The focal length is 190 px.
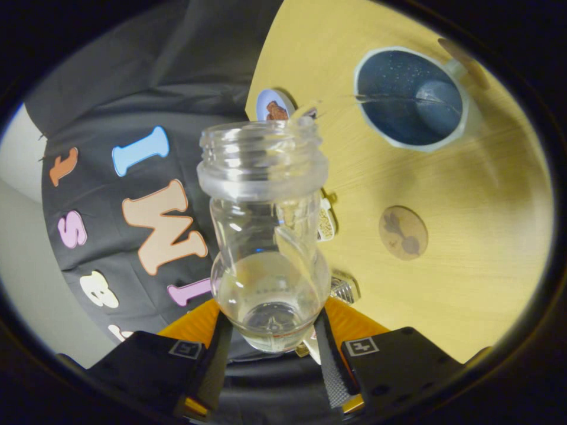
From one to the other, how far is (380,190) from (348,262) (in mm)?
196

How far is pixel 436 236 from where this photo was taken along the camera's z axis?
179 millimetres

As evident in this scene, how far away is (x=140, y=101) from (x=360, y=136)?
0.986 m

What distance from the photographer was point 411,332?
60 millimetres

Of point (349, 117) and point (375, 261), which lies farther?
point (375, 261)

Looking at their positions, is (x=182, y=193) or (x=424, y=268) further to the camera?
(x=182, y=193)

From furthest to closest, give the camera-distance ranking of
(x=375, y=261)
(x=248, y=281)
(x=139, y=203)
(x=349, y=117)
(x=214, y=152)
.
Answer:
(x=139, y=203) → (x=375, y=261) → (x=349, y=117) → (x=248, y=281) → (x=214, y=152)

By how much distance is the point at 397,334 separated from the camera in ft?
0.206

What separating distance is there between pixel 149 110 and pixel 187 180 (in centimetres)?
47.6

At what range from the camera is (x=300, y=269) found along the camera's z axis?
0.284 ft

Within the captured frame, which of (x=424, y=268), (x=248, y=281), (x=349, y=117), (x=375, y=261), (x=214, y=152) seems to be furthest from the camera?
(x=375, y=261)

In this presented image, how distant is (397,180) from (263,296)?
221 millimetres

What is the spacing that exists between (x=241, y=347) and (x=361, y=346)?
87.3 centimetres

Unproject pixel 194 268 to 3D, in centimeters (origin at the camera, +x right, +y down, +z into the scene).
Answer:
(-32.9, 23.7, 63.2)

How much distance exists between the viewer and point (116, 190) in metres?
0.572

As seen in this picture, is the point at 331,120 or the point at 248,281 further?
the point at 331,120

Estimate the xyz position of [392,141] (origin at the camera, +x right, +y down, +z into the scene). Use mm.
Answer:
(61, -46, 90)

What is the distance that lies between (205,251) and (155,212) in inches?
10.09

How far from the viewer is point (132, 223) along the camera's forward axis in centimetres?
58.2

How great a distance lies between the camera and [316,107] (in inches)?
11.43

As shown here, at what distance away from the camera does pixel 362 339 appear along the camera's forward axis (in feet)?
0.214

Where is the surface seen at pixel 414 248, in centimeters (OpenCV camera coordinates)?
(17.8, 5.4, 21.4)

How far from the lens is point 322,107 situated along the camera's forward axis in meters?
0.279
